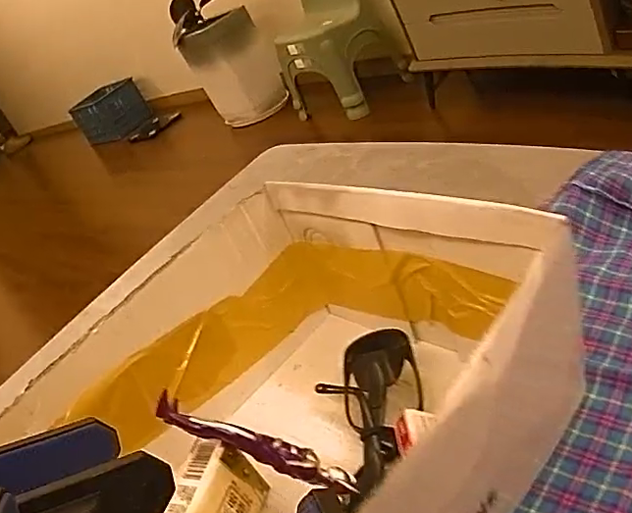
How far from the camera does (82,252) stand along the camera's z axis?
6.980ft

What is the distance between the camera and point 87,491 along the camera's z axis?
130 mm

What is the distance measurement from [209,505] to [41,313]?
5.828 feet

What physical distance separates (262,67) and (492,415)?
7.551ft

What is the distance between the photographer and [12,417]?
1.016 feet

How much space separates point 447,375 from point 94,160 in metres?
3.124

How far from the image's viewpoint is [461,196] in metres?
0.543

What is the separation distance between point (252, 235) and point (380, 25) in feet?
6.070

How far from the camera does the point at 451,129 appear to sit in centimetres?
172.6

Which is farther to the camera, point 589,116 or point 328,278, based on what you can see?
point 589,116

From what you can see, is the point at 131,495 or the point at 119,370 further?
the point at 119,370

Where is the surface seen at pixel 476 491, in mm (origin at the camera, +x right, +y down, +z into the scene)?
(70, 92, 230)

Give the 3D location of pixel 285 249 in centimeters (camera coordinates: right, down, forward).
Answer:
(-2.2, -0.5, 43.0)

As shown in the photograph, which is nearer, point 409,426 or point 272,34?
point 409,426

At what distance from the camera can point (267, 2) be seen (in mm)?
2328

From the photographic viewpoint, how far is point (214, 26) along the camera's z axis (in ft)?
7.242

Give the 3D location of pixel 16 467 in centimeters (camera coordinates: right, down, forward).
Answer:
(-8.7, 6.2, 15.4)

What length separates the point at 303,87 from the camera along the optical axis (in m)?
2.429

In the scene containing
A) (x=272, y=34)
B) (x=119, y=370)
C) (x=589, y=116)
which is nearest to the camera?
(x=119, y=370)

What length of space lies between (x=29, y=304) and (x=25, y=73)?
2820 mm

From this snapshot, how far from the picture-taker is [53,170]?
11.262ft

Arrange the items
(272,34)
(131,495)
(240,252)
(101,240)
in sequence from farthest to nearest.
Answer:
1. (272,34)
2. (101,240)
3. (240,252)
4. (131,495)

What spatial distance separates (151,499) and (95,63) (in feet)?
12.137
